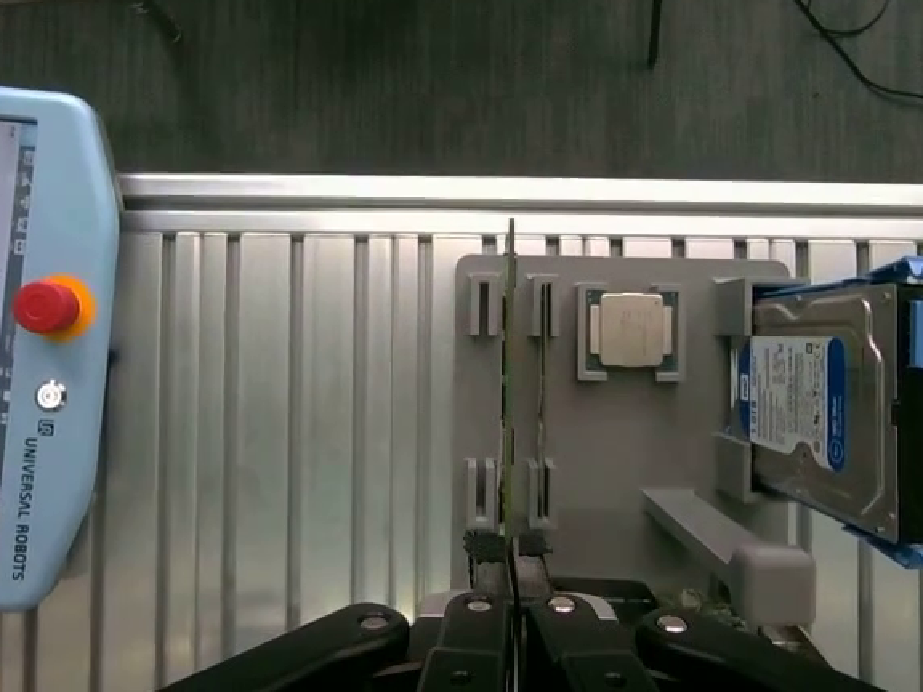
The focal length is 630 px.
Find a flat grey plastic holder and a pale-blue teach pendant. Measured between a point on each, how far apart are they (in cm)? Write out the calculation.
Flat grey plastic holder: pixel (604, 457), depth ≈ 38.4 cm
Pale-blue teach pendant: pixel (28, 343), depth ≈ 35.4 cm
Gap across the image ≈ 34.0 cm
Depth gap = 38.4 − 35.4 = 3.0 cm
Total distance = √(gap across the image² + depth gap²) = √(34.0² + 3.0²) = 34.1 cm
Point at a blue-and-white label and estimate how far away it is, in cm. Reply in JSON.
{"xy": [829, 409], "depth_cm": 28.1}
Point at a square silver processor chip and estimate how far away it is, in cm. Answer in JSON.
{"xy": [632, 329], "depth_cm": 37.4}
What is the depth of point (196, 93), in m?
1.219
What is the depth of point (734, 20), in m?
1.278
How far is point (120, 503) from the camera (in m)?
0.384
